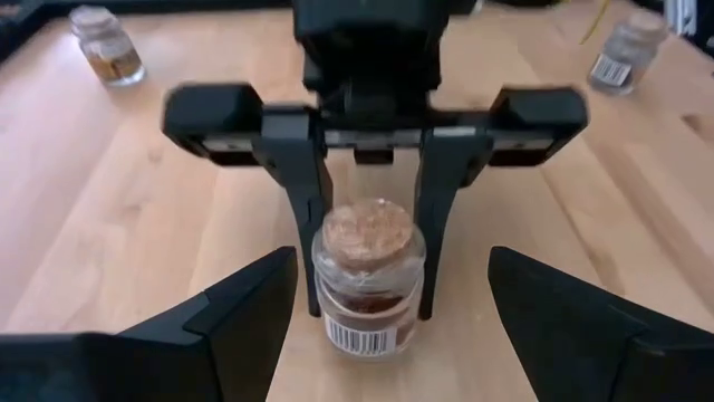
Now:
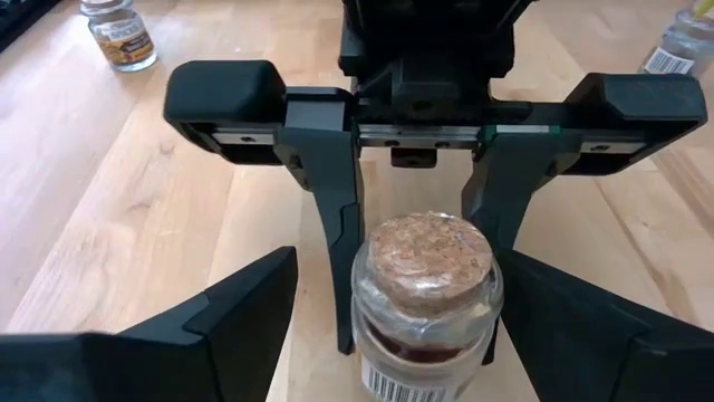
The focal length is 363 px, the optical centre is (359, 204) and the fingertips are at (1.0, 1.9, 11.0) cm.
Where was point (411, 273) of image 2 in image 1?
[352, 244]
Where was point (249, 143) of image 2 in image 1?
[232, 149]
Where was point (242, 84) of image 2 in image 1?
[226, 102]
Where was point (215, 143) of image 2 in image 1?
[204, 150]
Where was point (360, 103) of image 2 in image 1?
[322, 114]
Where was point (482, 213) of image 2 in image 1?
[421, 200]
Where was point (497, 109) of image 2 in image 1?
[429, 118]
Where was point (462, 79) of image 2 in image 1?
[399, 95]
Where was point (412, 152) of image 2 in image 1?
[368, 152]
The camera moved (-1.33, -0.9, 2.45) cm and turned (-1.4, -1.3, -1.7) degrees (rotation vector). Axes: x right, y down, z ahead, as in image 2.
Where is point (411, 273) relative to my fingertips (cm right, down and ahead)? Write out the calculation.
In image 1: (352, 244)
Lens distortion: small
Corrected for the turn = (352, 244) rotated by (1.4, 1.3, 1.7) degrees = (359, 235)
Disparity in x = 359 - 411 = -52 px
Pixels from centre = 359 - 359 = 0 px
Depth = (focal length * move right - pixels from centre * move ahead) / disparity = (363 * (-1.33) - 0 * 2.45) / (-52) = (-482.79 - 0) / (-52) = -482.79 / (-52) = 9.3 cm
Right of the camera = (x - centre x) * depth / focal length = (411 - 359) * 9.3 / 363 = 1.3 cm
Down from the camera = (y - centre y) * depth / focal length = (273 - 204) * 9.3 / 363 = 1.8 cm
From the fingertips = (right, down, depth) - fingertips = (1.3, 1.8, 9.3) - (1.0, 1.9, 11.0) = (0.3, -0.1, -1.7) cm
Would the fingertips close on that exact spot? yes
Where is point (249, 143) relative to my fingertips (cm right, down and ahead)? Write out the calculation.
In image 1: (232, 149)
Lens distortion: small
Corrected for the turn = (232, 149) rotated by (1.4, 1.3, 1.7) degrees = (242, 137)
Disparity in x = 242 - 249 = -7 px, too small to triangulate
Depth ~ 14.9 cm
Right of the camera = (x - centre x) * depth / focal length = (249 - 359) * 14.9 / 363 = -4.5 cm
Down from the camera = (y - centre y) * depth / focal length = (143 - 204) * 14.9 / 363 = -2.5 cm
From the fingertips = (right, down, depth) - fingertips = (-4.5, -2.5, 14.9) - (1.0, 1.9, 11.0) = (-5.5, -4.4, 3.9) cm
Would the fingertips close on that exact spot? no
